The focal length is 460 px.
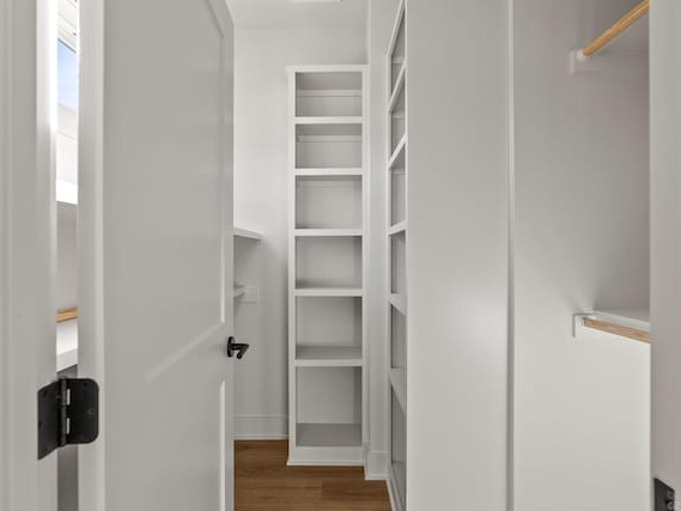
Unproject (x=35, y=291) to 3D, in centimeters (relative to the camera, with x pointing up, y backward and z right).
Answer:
(-4, -47, -32)

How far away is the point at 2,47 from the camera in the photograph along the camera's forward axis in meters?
0.42

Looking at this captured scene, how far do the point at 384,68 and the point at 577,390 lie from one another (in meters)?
1.68

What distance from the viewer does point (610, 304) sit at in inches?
52.1

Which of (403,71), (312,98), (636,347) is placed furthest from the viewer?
(312,98)

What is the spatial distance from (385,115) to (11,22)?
1969 mm

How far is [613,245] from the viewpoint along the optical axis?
1.32 metres

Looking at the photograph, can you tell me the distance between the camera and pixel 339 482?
2207 millimetres

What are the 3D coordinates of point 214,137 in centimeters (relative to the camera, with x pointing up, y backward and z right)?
(30, -114, -32)

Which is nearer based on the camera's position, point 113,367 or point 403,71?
point 113,367

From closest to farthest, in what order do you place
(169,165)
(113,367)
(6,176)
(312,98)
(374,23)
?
(6,176) < (113,367) < (169,165) < (374,23) < (312,98)

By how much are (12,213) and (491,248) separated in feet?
4.09

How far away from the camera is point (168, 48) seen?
81 centimetres

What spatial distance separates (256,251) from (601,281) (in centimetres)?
183

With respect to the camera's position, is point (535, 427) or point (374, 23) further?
point (374, 23)

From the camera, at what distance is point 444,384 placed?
1417 millimetres

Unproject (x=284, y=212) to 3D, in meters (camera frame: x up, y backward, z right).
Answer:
(0.25, -2.68, -0.33)

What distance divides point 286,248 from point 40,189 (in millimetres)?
2205

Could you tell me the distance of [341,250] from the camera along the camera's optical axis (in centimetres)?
267

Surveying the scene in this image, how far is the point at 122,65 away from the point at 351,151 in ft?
6.98

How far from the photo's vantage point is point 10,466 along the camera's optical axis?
0.43m

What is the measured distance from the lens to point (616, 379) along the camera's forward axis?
1.32 m

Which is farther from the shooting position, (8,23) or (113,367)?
(113,367)
